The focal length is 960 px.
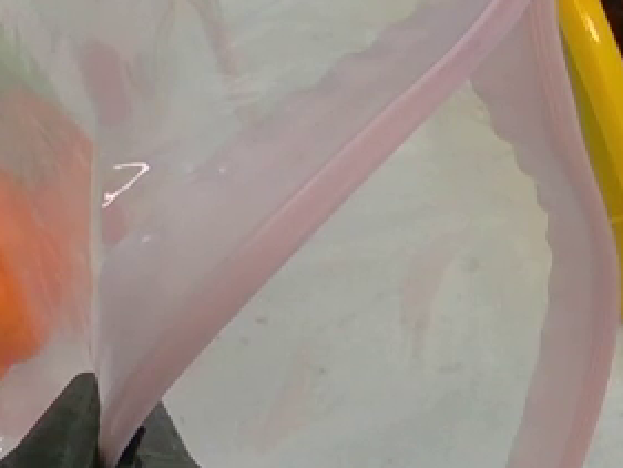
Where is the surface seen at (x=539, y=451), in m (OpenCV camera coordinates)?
(0.094, 0.092, 0.419)

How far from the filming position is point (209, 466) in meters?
0.372

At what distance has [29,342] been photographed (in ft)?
0.927

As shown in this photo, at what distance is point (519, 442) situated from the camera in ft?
1.368

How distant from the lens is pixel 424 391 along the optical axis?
0.407 m

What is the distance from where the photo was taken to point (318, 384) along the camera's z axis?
392 mm

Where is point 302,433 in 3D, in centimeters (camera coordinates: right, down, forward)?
(-0.5, 8.0, 38.7)

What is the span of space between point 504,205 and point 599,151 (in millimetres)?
47

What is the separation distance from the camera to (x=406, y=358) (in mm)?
406

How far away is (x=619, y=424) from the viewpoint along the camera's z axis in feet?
1.426

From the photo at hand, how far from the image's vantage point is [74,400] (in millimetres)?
125

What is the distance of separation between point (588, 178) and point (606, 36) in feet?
0.200

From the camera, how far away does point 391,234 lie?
16.17 inches

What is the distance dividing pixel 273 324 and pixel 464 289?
85 mm

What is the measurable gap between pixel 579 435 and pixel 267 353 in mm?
141

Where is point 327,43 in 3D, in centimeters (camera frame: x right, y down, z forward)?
(0.4, -7.8, 40.4)
